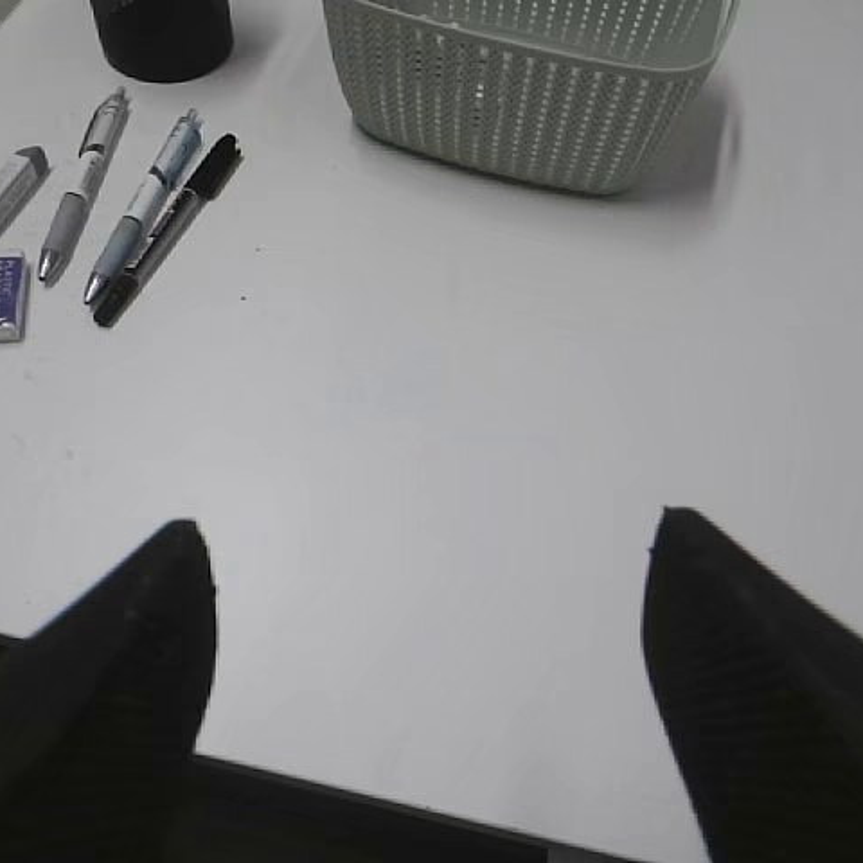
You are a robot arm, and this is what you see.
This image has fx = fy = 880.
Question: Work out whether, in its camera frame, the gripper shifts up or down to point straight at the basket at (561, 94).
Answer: up

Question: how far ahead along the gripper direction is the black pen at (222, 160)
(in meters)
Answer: 0.391

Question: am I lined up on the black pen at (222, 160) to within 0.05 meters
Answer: No

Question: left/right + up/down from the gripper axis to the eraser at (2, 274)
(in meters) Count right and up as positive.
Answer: (-0.198, -0.046)

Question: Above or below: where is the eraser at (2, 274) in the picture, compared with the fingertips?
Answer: Above

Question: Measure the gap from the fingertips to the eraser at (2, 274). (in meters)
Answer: 0.371

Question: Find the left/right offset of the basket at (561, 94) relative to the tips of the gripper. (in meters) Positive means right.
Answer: +0.068

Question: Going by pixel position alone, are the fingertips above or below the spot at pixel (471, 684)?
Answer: Above

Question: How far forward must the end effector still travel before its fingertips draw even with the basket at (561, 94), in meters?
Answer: 0.347

